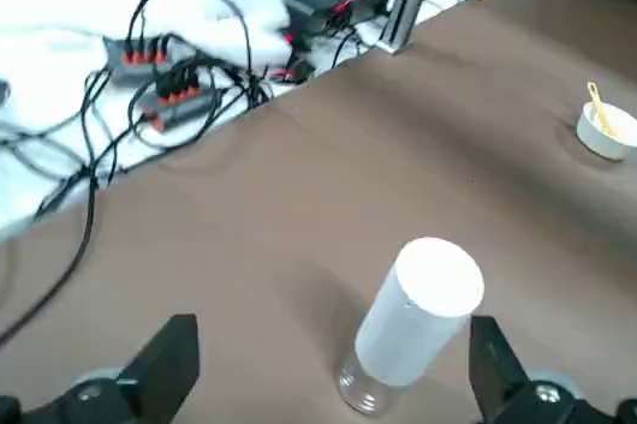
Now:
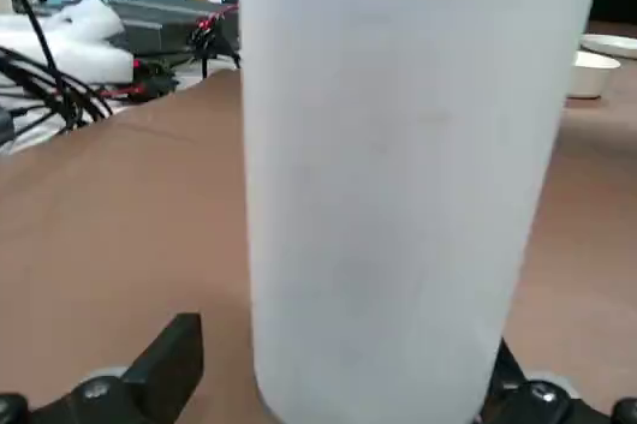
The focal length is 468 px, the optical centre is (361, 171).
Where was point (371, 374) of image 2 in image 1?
[384, 356]
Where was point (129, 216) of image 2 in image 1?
[287, 200]
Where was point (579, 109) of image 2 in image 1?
[596, 171]
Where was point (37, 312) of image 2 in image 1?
[251, 252]
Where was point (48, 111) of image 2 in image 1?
[240, 91]
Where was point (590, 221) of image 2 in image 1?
[534, 277]
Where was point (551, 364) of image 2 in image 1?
[463, 349]
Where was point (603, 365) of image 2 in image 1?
hidden
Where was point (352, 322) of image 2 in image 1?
[383, 346]
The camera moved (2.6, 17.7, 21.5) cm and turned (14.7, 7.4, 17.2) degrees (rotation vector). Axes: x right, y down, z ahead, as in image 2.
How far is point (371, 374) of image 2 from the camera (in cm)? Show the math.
Same point in image 1: (384, 356)
Lens distortion: small
Without the rotation = (384, 356) rotated by (-14.7, -7.4, -17.2) degrees = (404, 502)
Parallax in y = 502 - 374 = 128 px
Pixels from centre = 502 - 171 = 331 px
Depth = (focal length · move down - pixels from centre · move ahead) / parallax = (468 · 17.7 - 331 · 21.5) / 128 = (8283.6 - 7116.5) / 128 = 1167.1 / 128 = 9.1 cm
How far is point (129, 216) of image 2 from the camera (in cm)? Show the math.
Same point in image 1: (287, 200)
Lens distortion: small
Without the rotation = (287, 200) rotated by (-14.7, -7.4, -17.2) degrees = (250, 359)
Parallax in y = 359 - 216 = 143 px
Pixels from centre = 359 - 171 = 188 px
Depth = (focal length · move down - pixels from centre · move ahead) / parallax = (468 · 17.7 - 188 · 21.5) / 143 = (8283.6 - 4042) / 143 = 4241.6 / 143 = 29.7 cm
